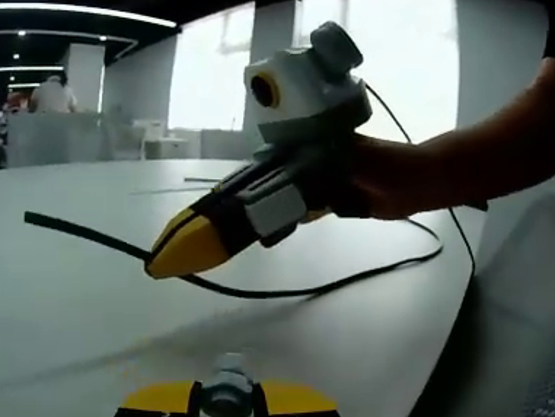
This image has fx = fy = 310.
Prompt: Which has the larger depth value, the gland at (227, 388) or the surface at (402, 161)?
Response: The surface at (402, 161)

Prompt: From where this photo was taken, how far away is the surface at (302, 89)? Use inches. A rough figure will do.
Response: 7 inches

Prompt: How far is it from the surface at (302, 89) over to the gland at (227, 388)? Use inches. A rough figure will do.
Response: 6 inches

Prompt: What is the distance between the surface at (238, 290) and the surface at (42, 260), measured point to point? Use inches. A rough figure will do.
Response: 8 inches

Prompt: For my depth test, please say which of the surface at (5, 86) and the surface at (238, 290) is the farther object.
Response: The surface at (5, 86)

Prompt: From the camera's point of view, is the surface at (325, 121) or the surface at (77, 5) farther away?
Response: The surface at (77, 5)

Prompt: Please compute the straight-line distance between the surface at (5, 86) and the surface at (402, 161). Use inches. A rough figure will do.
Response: 302 inches

